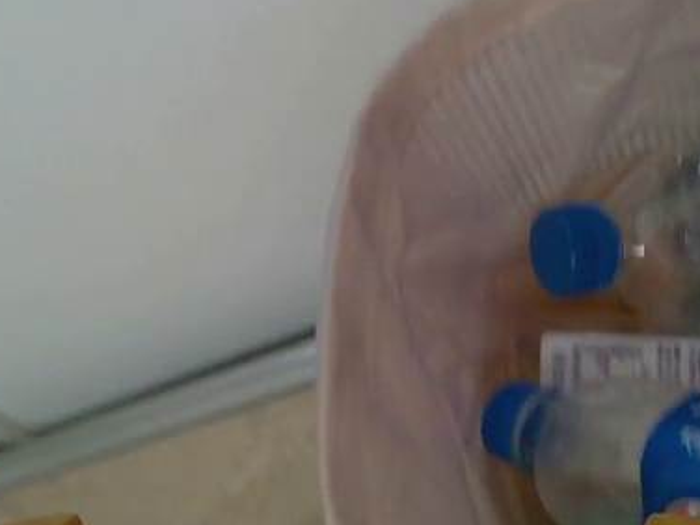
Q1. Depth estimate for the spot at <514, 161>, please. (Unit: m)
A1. It's roughly 0.315 m from the lens.

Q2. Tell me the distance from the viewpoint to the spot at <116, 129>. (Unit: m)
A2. I'd estimate 0.516 m.

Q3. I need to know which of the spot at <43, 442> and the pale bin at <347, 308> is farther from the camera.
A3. The spot at <43, 442> is farther.

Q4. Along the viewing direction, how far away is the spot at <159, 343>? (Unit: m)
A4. I'd say 0.716 m.

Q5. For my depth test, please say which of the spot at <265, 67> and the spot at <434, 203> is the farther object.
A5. The spot at <265, 67> is the more distant one.

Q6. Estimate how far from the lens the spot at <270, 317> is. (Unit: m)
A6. I'd estimate 0.694 m.

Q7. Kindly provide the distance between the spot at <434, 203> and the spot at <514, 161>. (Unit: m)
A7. My estimate is 0.055 m.

